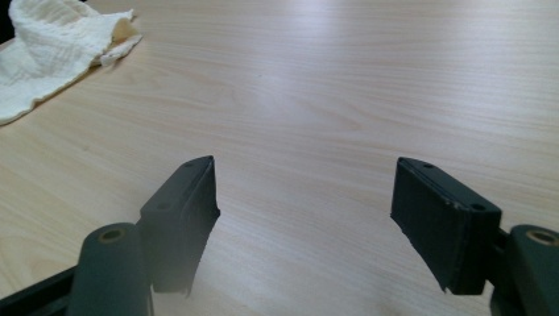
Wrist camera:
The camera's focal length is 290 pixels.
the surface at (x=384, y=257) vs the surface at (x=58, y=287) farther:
the surface at (x=384, y=257)
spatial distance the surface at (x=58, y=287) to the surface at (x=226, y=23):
36.3 cm
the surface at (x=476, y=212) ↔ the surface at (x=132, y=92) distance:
30.5 cm
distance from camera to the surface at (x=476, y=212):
6.4 cm
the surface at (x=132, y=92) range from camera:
28.8 cm
